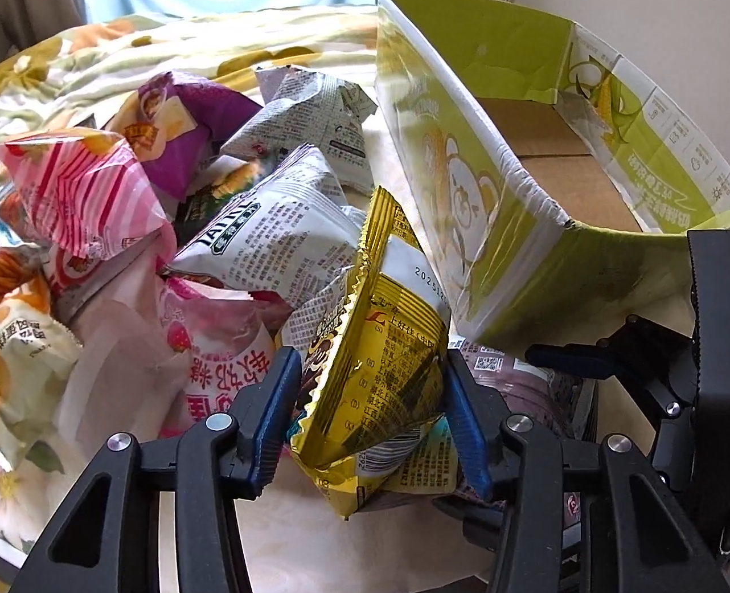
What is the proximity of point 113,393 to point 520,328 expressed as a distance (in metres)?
0.233

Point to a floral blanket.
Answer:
[85,60]

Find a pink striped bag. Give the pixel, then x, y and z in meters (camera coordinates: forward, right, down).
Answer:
[81, 193], at (0.122, -0.137, -0.046)

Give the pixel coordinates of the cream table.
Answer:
(326,552)

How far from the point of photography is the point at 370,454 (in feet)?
0.368

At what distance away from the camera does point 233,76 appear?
2.152ft

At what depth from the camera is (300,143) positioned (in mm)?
249

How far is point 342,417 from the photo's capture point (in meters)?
0.093

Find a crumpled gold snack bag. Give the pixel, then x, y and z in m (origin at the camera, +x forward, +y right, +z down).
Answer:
[370,368], at (0.098, 0.002, 0.020)

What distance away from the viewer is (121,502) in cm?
4.9

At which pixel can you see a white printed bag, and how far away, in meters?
[279, 237], 0.161 meters

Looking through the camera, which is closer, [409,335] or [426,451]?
[409,335]

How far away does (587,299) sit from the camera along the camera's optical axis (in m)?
0.169

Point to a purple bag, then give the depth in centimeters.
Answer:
(188, 129), 21.7 centimeters

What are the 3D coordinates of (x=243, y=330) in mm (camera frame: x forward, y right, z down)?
(170, -61, 18)

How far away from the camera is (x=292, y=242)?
0.529 feet

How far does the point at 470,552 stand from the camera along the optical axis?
0.519 feet

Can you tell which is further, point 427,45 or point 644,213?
point 644,213

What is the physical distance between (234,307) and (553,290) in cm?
15.6

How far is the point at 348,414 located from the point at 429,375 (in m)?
0.030

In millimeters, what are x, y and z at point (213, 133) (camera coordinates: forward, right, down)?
(240, -122, -128)

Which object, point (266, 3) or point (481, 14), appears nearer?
point (481, 14)

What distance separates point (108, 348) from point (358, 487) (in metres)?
0.149
